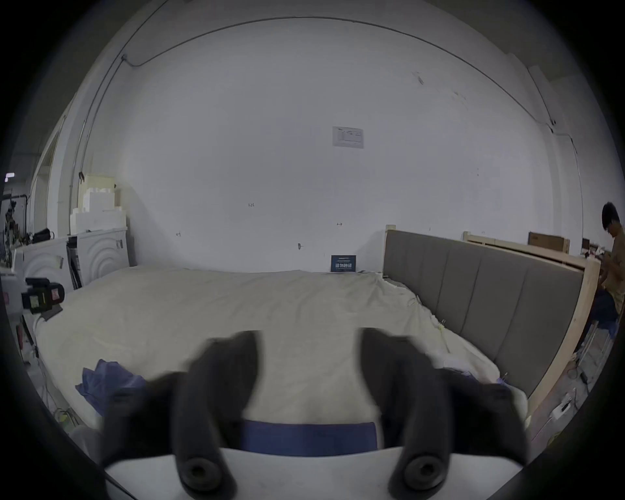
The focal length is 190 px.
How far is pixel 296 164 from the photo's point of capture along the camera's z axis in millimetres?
1173

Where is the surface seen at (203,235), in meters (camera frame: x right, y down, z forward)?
(-0.818, -0.113, 1.233)

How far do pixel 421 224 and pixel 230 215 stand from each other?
1.415 m

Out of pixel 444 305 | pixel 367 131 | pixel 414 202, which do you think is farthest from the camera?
pixel 414 202

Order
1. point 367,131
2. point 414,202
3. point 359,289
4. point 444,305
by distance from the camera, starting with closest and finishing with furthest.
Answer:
1. point 444,305
2. point 359,289
3. point 367,131
4. point 414,202

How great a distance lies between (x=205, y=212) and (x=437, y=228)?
180.7cm

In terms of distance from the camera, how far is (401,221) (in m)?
1.252

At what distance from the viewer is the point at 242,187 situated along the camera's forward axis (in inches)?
46.71

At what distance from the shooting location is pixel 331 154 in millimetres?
1167

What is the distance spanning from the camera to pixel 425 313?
0.569 meters

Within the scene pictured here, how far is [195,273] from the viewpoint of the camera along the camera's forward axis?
1.070 metres

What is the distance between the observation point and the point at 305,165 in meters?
1.176

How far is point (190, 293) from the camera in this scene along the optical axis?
766 millimetres

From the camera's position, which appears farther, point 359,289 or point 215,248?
point 215,248

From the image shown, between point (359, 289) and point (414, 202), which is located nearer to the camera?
point (359, 289)

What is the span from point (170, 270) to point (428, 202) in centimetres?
201.2

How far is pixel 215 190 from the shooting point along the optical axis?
1182mm

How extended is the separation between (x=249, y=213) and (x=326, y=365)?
1.083 metres

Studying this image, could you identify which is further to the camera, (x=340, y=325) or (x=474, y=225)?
(x=474, y=225)

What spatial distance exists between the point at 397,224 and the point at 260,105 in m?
1.359

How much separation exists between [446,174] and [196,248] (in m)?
2.096

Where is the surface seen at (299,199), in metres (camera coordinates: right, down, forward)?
(-0.086, -0.347, 1.214)

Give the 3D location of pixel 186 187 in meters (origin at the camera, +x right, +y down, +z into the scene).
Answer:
(-0.982, -0.485, 1.166)
